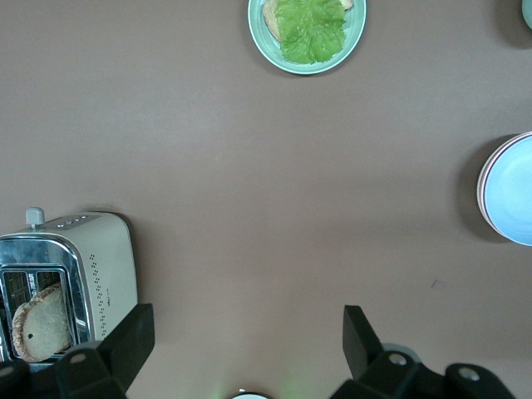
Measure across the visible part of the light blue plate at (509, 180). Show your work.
Physical size ≈ 15.6 cm
Edges: (507, 148), (507, 237)
Size in pixels = 237 - 148 = 89 px
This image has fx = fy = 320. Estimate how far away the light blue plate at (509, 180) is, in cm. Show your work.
Distance from the camera = focal length × physical size / size in pixels = 320 × 15.6 / 89 = 56.1 cm
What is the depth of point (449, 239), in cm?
62.9
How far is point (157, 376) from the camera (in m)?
0.711
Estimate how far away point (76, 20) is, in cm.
58.1
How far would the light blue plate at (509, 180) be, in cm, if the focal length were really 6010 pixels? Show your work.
Distance from the camera = focal length × physical size / size in pixels = 6010 × 15.6 / 89 = 1053.4 cm
